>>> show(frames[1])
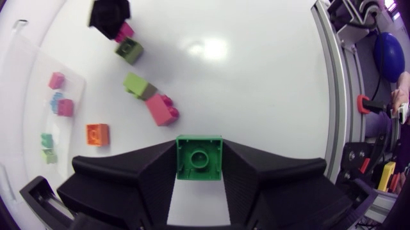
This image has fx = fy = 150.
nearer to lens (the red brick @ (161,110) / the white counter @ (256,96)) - The red brick
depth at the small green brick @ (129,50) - 7.1 inches
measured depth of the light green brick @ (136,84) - 6.2 inches
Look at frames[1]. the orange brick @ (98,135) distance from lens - 6.6 inches
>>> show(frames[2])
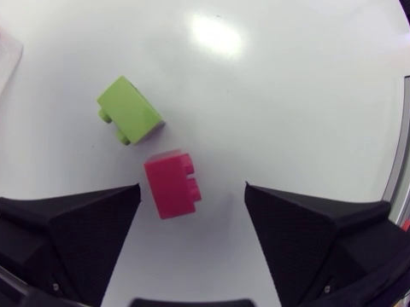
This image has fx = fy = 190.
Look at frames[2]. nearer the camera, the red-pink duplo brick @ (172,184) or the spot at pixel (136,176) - The red-pink duplo brick @ (172,184)
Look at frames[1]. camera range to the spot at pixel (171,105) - 6.8 inches
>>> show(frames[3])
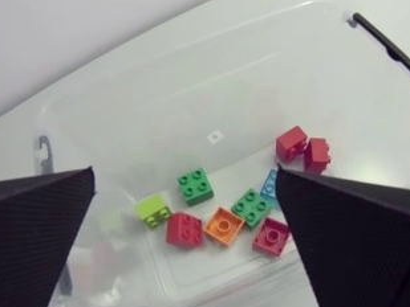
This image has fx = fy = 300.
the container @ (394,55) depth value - 7.3 inches
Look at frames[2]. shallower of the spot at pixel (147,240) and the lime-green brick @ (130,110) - The lime-green brick @ (130,110)
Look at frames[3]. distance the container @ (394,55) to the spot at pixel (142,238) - 12.0 inches
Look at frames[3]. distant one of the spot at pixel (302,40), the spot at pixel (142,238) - The spot at pixel (142,238)
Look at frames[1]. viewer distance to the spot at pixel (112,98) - 7.6 inches
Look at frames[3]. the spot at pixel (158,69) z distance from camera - 9.0 inches
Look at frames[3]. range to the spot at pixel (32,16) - 14.9 inches
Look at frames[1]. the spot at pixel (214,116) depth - 6.9 inches
